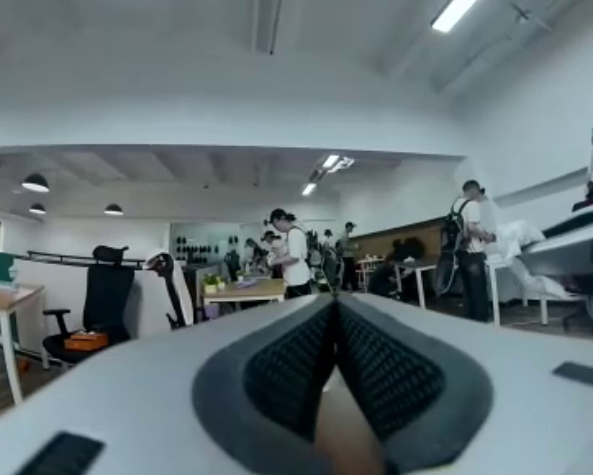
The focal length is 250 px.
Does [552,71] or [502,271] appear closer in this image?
[552,71]

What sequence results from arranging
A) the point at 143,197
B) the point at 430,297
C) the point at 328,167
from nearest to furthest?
the point at 430,297 < the point at 328,167 < the point at 143,197

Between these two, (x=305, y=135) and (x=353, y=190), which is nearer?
(x=305, y=135)

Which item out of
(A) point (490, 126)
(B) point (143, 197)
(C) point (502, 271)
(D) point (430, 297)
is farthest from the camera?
(B) point (143, 197)

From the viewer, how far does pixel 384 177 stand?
5.129 metres

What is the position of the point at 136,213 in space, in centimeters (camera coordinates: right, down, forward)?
(-364.4, -38.7, 528.9)

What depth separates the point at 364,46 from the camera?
233.7 cm

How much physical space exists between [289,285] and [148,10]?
341.8cm

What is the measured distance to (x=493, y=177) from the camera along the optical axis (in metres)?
2.583

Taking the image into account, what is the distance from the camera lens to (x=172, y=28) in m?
2.093

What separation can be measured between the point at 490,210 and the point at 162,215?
20.414 feet

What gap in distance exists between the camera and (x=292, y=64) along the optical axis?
96.07 inches

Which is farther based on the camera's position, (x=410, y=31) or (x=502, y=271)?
(x=502, y=271)

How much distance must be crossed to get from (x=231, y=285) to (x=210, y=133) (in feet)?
5.433

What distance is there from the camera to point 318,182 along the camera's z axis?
5381 millimetres

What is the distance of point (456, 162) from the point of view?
3025mm

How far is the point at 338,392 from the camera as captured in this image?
591 mm

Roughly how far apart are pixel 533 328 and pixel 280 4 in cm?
418.1

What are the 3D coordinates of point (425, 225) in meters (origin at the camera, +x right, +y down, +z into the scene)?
(2.428, -0.153, 4.341)

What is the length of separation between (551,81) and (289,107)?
3010mm

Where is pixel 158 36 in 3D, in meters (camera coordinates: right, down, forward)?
(-1.767, -2.239, 2.163)

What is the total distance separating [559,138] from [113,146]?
4.701 metres

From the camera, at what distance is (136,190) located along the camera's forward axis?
5292 millimetres
